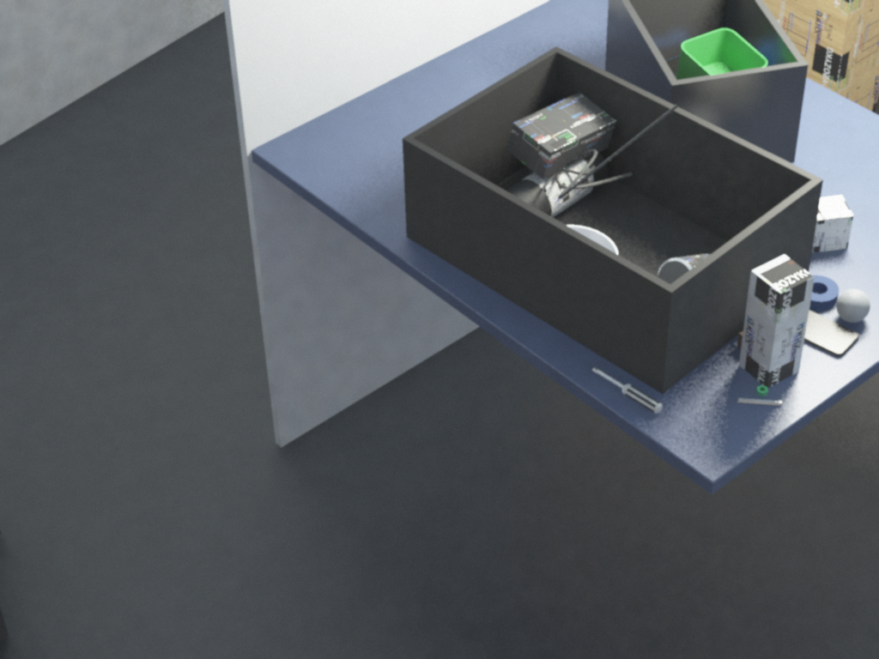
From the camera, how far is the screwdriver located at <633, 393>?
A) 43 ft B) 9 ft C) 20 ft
B)
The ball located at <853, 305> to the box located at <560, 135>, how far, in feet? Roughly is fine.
2 ft
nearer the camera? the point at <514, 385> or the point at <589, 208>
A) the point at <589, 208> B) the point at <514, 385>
A)
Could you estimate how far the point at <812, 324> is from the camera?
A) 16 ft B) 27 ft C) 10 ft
C)
